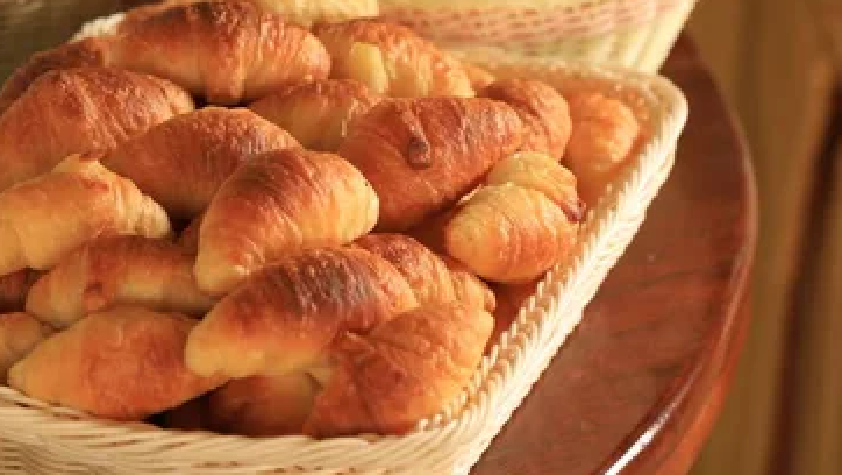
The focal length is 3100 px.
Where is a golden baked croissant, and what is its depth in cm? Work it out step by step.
Position in the image: (296, 313)
Opposite edges: (187, 357), (396, 271)
Size in the image = sqrt((396 - 187)^2 + (357 - 271)^2) = 226 px
Physical size ≈ 7.4 cm
Depth = focal length * physical size / size in the image = 3100 * 7.4 / 226 = 101.5 cm
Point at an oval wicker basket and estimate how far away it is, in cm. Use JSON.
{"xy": [517, 12], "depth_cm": 124.8}
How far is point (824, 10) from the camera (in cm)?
178.4
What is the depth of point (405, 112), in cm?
109.0
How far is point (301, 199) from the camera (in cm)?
103.4
